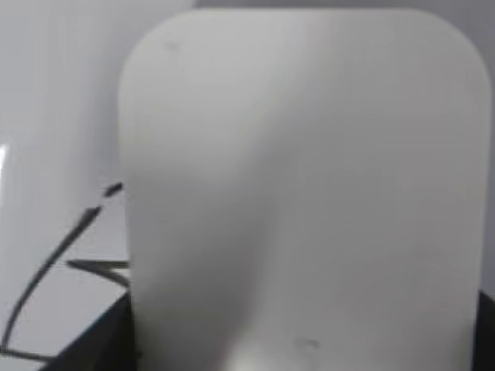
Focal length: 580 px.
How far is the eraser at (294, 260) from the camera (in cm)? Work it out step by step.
Actual size ≈ 6.1 cm
Endpoints: (131, 260), (480, 260)
Size in pixels = 480 - 131 = 349 px
Depth = focal length * actual size / size in pixels = 580 * 6.1 / 349 = 10.1 cm
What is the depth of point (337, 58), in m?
0.093
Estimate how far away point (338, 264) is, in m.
0.101
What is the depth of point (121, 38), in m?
0.126
